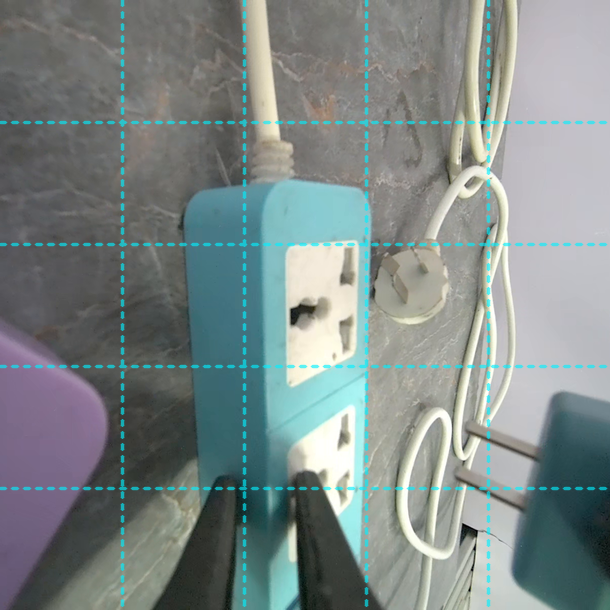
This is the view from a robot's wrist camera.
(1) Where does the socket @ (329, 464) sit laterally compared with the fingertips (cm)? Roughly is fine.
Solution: Right: 2 cm
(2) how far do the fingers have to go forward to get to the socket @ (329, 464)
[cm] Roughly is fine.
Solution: 1 cm
